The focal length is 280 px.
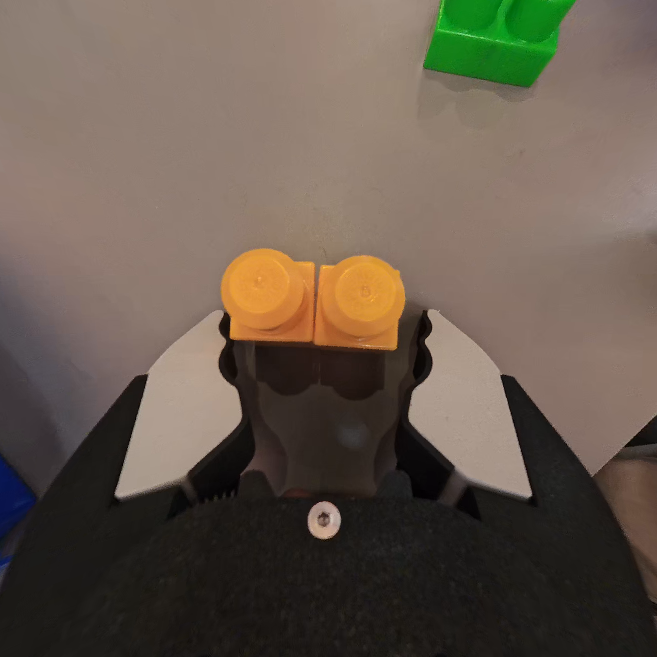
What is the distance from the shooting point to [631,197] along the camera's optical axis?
151 mm

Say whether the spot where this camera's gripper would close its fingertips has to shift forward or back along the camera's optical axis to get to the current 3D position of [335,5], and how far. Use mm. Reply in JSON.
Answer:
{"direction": "forward", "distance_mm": 25}

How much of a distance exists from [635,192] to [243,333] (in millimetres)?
220

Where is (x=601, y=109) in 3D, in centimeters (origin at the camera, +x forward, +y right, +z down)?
(15.8, 15.7, -12.6)

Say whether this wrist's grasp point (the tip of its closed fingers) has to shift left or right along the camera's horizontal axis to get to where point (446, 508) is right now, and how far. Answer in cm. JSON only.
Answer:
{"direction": "right", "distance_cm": 2.3}

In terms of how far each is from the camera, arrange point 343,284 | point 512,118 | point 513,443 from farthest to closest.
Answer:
point 512,118 → point 343,284 → point 513,443

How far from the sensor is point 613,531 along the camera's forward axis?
0.051m

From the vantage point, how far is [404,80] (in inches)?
6.35

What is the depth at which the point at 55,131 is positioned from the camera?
15.7 centimetres

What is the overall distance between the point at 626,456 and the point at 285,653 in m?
0.345

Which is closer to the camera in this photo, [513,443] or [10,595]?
[10,595]

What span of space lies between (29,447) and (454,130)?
0.277 m

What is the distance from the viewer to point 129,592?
41 mm

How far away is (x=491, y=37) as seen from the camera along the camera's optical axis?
14.3 cm

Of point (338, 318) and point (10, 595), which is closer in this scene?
point (10, 595)

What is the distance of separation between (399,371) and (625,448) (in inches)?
11.84

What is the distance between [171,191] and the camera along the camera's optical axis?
0.500ft

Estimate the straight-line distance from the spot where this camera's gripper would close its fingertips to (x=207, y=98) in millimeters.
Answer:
143

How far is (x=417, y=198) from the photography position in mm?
152

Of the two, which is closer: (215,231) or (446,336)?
(446,336)

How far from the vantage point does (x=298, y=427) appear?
136mm

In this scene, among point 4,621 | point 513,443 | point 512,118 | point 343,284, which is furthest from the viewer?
point 512,118

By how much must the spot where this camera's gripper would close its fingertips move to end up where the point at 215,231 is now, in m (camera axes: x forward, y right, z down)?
(0.006, -0.060, -0.043)

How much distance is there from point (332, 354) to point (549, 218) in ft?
0.458

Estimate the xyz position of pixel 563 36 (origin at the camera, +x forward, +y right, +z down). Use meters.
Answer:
(0.165, 0.141, -0.175)

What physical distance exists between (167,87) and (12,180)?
0.329 ft

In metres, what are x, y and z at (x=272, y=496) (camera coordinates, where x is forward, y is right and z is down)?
(0.056, -0.011, 0.034)
